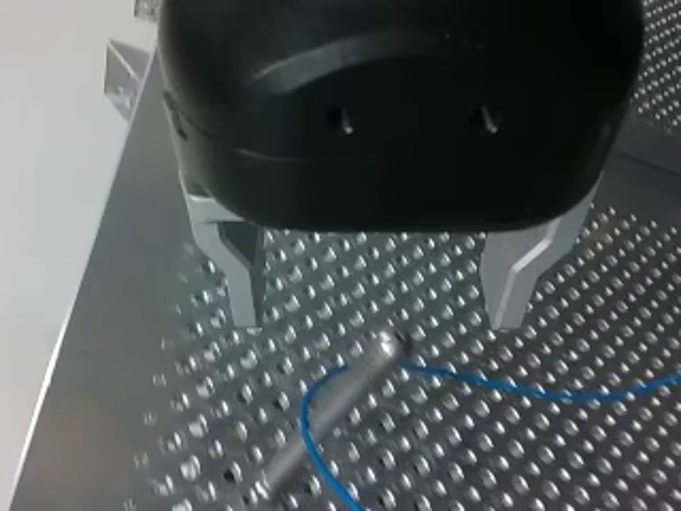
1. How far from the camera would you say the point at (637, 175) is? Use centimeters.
In this image, the depth of the point at (637, 175) is roughly 55.9 centimeters.
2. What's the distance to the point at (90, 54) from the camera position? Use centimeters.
The estimated depth of the point at (90, 54) from the camera is 46.1 centimeters.
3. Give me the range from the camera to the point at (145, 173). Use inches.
The point at (145, 173) has a depth from the camera of 15.2 inches.
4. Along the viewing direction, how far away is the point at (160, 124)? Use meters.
The point at (160, 124) is at a depth of 0.409 meters.
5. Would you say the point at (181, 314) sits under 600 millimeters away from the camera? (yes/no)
yes
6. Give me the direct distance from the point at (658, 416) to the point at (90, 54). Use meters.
Measured point to point, the point at (658, 416) and the point at (90, 54) are 0.457 meters apart.
